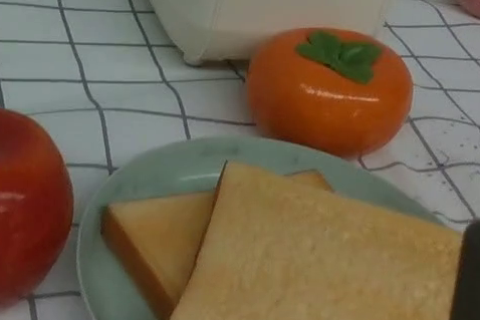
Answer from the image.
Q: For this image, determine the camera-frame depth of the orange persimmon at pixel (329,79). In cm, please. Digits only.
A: 46.0
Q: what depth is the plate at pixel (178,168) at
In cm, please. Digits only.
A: 43.8
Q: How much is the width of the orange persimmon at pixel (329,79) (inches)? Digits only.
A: 3.4
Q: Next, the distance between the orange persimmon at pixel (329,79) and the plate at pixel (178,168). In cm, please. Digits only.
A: 9.1
